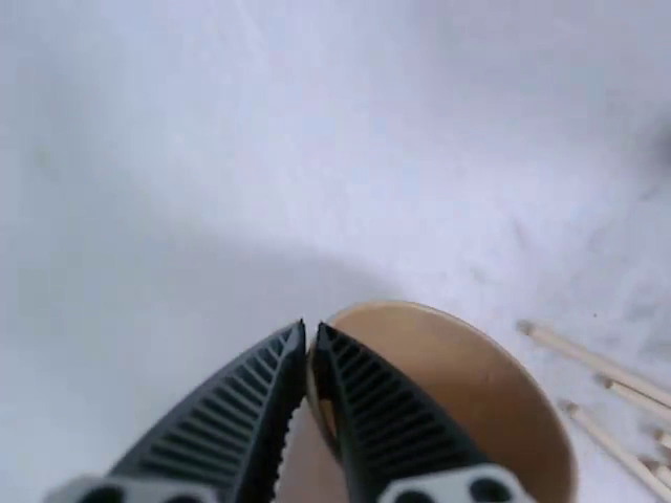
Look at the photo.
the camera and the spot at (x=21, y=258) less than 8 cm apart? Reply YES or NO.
NO
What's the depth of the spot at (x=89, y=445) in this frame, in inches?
~8.7 in
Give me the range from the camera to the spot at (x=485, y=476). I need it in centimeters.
~7.5 cm
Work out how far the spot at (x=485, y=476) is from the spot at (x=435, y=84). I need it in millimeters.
~123 mm
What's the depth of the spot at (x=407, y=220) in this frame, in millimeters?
~173 mm
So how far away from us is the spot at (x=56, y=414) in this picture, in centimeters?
~21.8 cm
